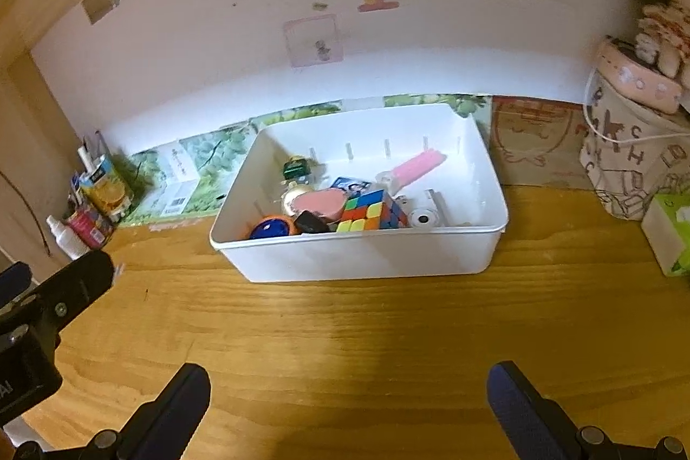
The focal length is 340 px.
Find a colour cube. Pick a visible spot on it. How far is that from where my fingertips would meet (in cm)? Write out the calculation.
Where the fingertips would meet: pixel (352, 359), depth ≈ 12.9 cm
Colour cube: pixel (370, 212), depth ≈ 34.6 cm
Forward = object depth − fingertip depth = 34.6 − 12.9 = 21.7 cm
Right of the fingertips ≈ 2.1 cm
Down from the fingertips ≈ -9.3 cm
Straight-line distance = √(forward² + right² + down²) = √(21.7² + 2.1² + (-9.3)²) = 23.7 cm
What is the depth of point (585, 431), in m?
0.06
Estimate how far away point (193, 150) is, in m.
0.53
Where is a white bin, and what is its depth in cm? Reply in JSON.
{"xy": [355, 143], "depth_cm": 48.7}
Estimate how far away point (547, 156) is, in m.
0.44
